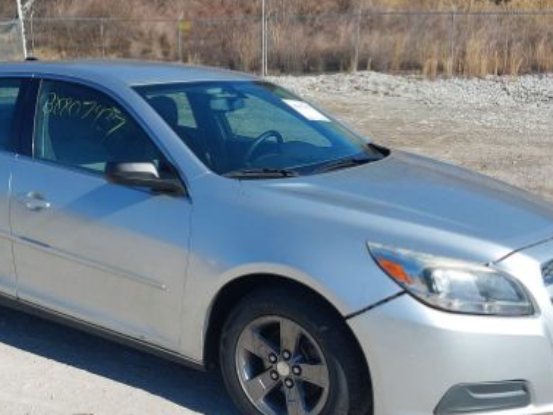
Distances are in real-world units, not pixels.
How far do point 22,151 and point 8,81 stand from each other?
20.9 inches

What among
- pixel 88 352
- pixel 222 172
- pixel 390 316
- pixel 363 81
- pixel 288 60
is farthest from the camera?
pixel 288 60

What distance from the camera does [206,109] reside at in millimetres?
4783

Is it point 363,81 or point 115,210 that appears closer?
point 115,210

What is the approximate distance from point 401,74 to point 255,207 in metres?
20.9

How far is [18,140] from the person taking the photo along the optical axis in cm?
487

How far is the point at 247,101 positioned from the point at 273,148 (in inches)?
21.4

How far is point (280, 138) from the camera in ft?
15.8

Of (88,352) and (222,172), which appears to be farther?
(88,352)

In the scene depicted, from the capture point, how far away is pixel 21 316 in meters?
5.61

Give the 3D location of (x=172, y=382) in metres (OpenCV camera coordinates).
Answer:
(-0.54, 0.91, 4.62)

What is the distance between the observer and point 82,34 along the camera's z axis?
34.6m

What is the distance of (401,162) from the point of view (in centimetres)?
495

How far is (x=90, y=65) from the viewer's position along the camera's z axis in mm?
5089

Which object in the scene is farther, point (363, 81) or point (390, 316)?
point (363, 81)

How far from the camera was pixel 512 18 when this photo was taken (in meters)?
26.9

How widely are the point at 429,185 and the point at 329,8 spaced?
31646 mm

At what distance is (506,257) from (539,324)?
30 centimetres

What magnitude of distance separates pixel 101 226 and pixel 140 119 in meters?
0.56

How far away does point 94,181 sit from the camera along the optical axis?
4.43 m

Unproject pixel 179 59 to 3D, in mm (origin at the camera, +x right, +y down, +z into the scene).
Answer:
(-3228, -4928, 30085)

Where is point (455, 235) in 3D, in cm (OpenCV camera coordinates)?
(74, 12, 373)

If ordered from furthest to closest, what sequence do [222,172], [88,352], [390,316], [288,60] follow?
1. [288,60]
2. [88,352]
3. [222,172]
4. [390,316]
